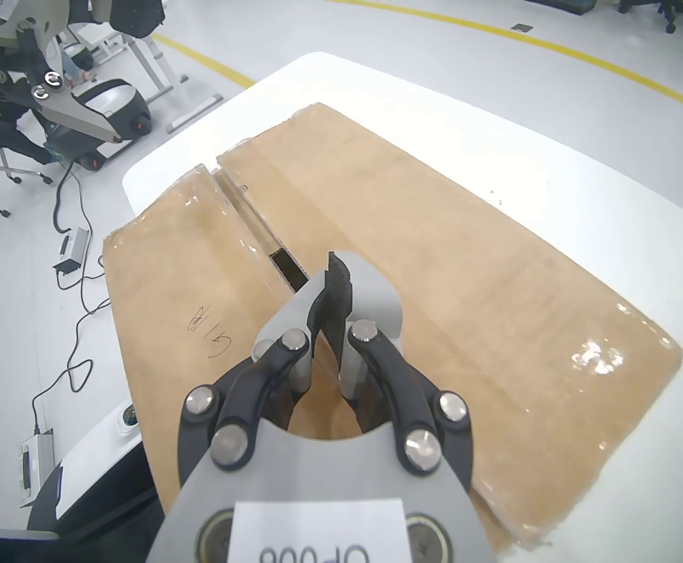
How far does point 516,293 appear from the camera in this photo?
0.411 ft

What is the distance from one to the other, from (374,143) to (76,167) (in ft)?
8.908

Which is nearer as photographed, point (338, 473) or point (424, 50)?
point (338, 473)

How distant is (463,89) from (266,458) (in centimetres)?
189.4

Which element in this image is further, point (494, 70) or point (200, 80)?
point (200, 80)

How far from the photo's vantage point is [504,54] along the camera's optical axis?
1.448 metres

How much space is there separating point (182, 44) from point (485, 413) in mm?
4001

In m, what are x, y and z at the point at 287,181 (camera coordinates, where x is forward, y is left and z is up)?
(0.204, 0.033, 0.076)

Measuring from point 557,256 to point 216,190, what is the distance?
0.778 feet

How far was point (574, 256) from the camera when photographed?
0.932ft

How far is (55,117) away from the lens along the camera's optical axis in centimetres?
15.5

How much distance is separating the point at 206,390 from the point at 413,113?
0.534 meters

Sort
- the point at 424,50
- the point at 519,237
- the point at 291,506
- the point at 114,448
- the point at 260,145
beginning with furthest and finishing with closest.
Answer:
the point at 424,50, the point at 114,448, the point at 260,145, the point at 519,237, the point at 291,506

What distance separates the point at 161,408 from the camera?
0.443ft

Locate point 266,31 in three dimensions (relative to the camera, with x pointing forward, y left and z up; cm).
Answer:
(230.1, 58.5, 234.9)

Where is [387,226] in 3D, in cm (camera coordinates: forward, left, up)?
(16.3, -3.7, 3.1)

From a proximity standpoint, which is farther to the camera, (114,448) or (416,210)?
(114,448)

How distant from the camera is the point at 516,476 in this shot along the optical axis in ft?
0.328

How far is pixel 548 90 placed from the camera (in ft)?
4.076

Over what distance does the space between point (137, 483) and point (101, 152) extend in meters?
2.166

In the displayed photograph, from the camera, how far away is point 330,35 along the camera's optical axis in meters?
1.994

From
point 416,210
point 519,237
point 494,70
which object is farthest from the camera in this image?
point 494,70

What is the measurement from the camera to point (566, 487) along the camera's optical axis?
0.094m
